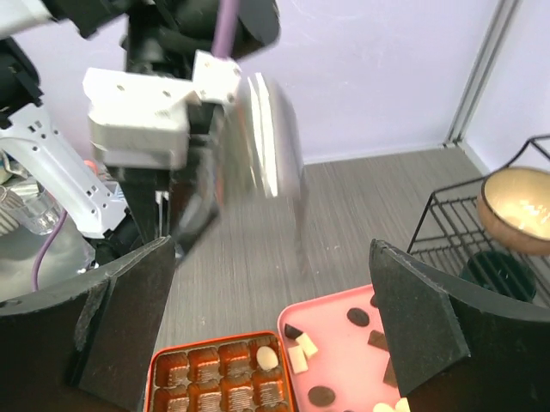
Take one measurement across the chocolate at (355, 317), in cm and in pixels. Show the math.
Actual span ≈ 3.4 cm
Opposite edges: (347, 317), (369, 317)
Apparent span = 369 − 347 = 22 px
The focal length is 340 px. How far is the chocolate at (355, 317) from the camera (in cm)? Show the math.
Depth = focal length × actual span ÷ apparent span = 340 × 3.4 ÷ 22 = 52.5 cm
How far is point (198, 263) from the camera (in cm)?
62.8
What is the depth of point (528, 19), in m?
0.626
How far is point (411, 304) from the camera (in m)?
0.102
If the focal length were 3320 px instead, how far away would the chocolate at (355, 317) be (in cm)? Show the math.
Depth = focal length × actual span ÷ apparent span = 3320 × 3.4 ÷ 22 = 513.1 cm
